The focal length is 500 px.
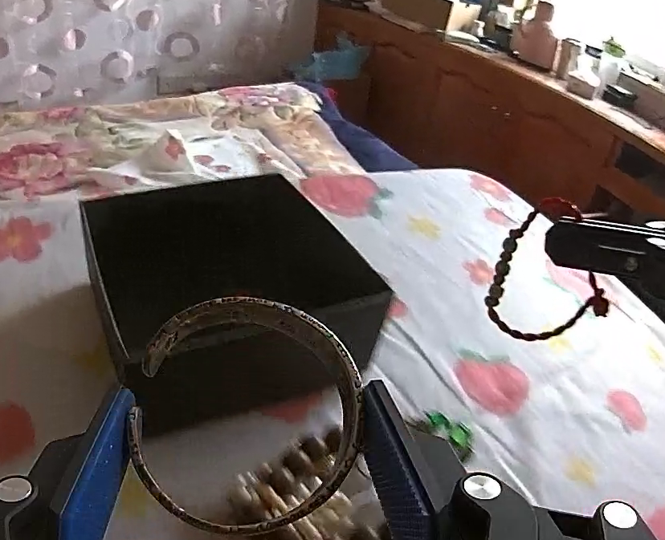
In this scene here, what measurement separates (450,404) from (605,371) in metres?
0.133

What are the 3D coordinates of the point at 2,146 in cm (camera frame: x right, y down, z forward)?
(-75.5, -29.4, 93.8)

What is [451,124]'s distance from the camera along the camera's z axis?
1652 millimetres

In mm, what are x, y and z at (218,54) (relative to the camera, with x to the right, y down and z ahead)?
(-465, -935, 1956)

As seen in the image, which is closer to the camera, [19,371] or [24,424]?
[24,424]

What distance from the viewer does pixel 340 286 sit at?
264 mm

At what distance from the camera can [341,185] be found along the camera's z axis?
0.433m

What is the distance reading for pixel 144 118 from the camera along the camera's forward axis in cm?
115.2

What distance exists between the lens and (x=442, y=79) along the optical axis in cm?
163.1

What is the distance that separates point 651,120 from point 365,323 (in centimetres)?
159.3

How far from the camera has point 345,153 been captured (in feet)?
3.812

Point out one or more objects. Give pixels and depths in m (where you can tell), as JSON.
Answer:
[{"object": "floral bed sheet", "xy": [531, 445], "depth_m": 0.243}, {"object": "red cord bracelet", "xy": [500, 277]}, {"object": "cluttered wooden cabinet", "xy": [531, 100], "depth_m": 1.359}, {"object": "silver metal bangle", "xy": [250, 305]}, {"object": "open black box", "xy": [218, 237], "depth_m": 0.298}]

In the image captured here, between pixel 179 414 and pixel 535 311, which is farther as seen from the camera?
pixel 535 311

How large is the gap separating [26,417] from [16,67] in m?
1.909

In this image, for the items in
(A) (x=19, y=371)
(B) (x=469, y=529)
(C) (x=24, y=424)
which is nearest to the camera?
(B) (x=469, y=529)

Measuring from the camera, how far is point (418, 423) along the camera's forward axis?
0.242 m

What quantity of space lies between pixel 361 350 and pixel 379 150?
1033 millimetres

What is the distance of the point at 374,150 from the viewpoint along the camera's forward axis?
121.5 cm
